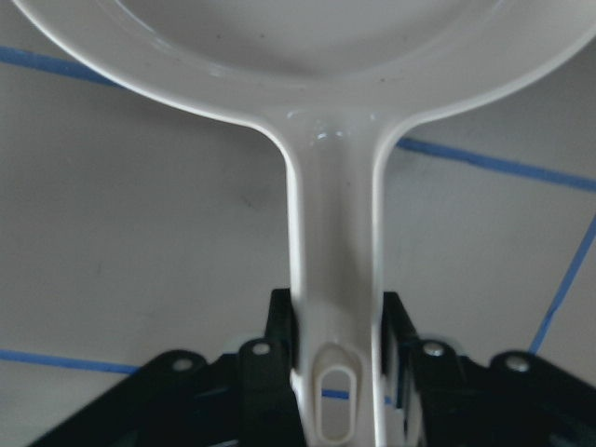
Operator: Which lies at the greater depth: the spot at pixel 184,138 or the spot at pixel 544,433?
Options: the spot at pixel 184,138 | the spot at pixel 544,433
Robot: the spot at pixel 184,138
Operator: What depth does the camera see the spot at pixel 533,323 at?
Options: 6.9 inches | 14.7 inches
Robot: 14.7 inches
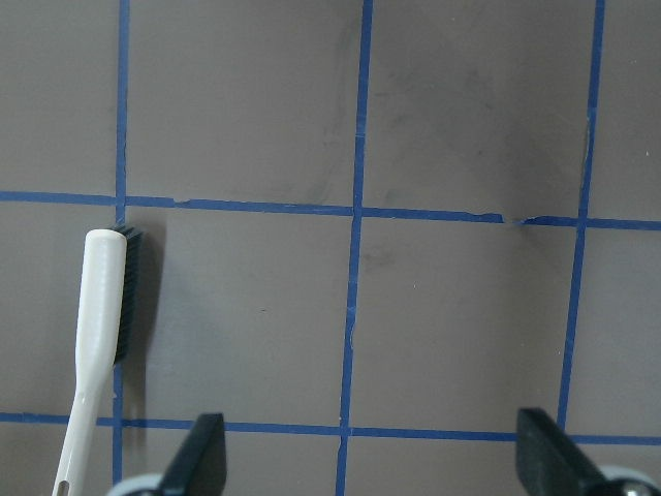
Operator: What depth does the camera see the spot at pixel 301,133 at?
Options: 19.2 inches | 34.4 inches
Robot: 19.2 inches
